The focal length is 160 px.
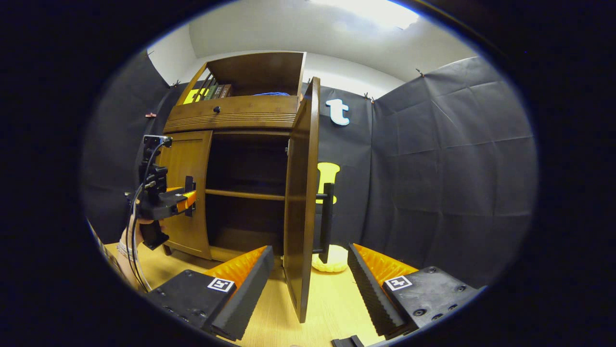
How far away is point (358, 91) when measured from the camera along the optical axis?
1283mm

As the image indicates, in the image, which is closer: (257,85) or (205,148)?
(205,148)

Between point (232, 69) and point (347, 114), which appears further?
point (347, 114)

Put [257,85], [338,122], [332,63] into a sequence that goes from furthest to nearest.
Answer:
[332,63], [338,122], [257,85]

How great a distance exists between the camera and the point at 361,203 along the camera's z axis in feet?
3.65

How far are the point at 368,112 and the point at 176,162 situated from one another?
4.609 feet

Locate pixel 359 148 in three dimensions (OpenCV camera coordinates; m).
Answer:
(0.386, -0.250, 1.130)

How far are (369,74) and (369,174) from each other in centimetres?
154.2

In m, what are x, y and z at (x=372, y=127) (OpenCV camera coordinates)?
(0.532, -0.477, 1.167)

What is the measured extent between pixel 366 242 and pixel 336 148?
0.85 metres

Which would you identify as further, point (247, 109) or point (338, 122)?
point (338, 122)

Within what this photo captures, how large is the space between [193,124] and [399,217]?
116.1 cm

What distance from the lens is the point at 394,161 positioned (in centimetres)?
91.2

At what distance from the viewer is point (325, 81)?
1.25 m

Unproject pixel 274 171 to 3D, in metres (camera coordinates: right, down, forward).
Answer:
(-0.170, -0.033, 0.740)

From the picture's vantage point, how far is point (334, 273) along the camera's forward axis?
1.779 feet

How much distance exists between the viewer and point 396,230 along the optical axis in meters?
0.80

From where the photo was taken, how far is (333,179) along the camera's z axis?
42.48 inches

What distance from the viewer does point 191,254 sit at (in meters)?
0.39

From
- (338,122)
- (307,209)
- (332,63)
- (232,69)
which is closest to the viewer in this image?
(307,209)

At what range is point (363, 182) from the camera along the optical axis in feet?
3.67

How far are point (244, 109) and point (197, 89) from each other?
35.09 inches

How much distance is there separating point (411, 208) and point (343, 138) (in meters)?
0.74
